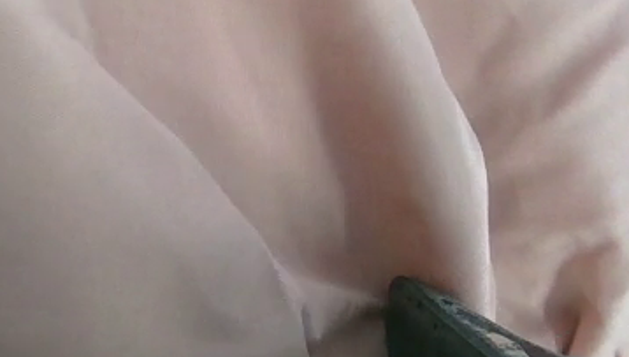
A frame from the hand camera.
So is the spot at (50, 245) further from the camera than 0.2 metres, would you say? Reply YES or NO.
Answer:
NO.
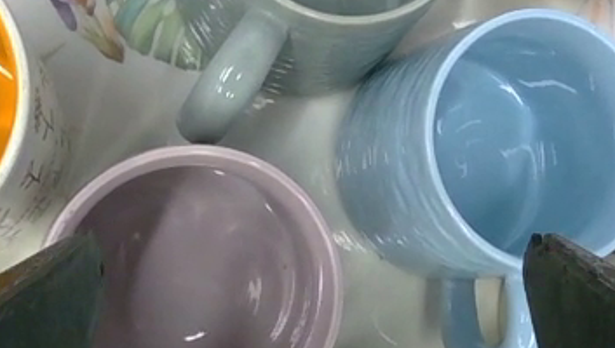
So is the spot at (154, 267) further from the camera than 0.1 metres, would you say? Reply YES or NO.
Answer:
YES.
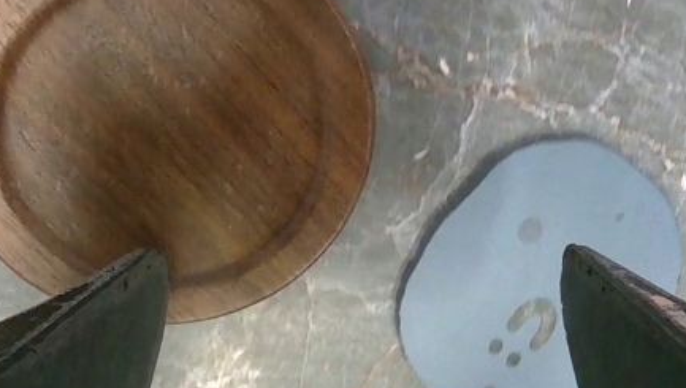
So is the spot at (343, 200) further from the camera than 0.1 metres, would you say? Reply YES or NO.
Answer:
YES.
